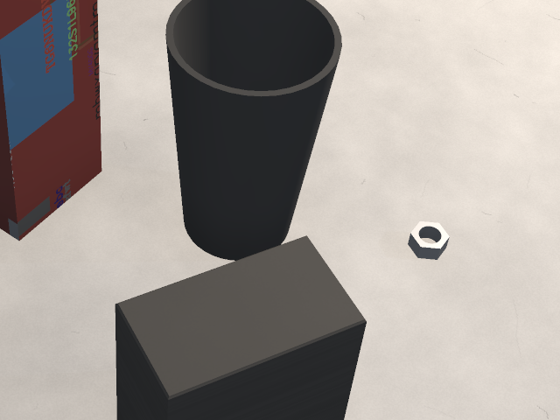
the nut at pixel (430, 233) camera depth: 60 cm.
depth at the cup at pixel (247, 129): 51 cm.
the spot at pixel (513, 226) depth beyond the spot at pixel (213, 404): 16 cm.
